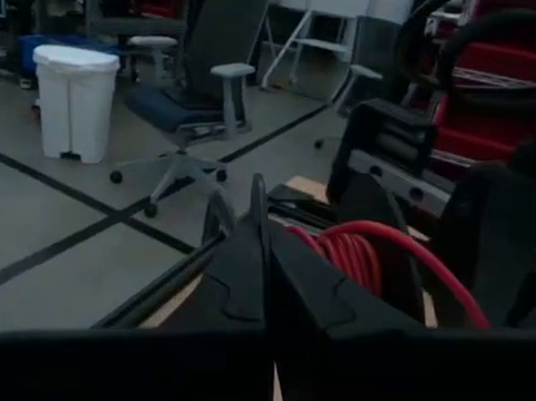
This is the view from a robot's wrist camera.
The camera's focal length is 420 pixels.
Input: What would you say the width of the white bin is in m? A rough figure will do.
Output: 0.4 metres
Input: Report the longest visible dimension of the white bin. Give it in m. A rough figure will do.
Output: 0.6 metres
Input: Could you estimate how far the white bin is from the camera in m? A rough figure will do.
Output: 2.2 metres
